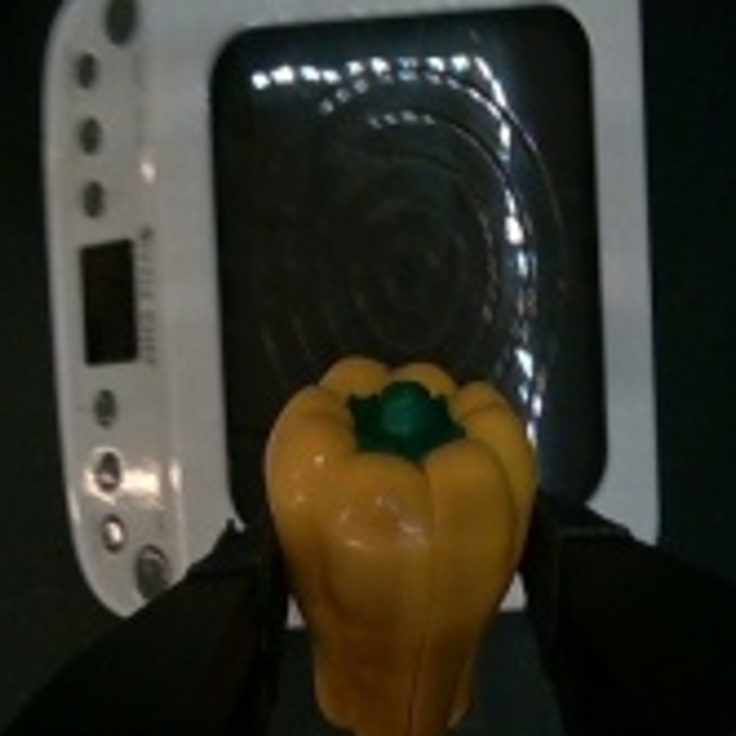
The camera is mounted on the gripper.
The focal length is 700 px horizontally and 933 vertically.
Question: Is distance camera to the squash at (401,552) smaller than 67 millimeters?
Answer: no

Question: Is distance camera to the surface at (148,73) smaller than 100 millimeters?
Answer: no

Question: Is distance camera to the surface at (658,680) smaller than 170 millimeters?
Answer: yes

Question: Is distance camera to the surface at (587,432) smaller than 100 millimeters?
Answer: no

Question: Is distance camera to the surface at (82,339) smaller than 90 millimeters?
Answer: no

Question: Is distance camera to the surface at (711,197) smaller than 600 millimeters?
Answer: yes

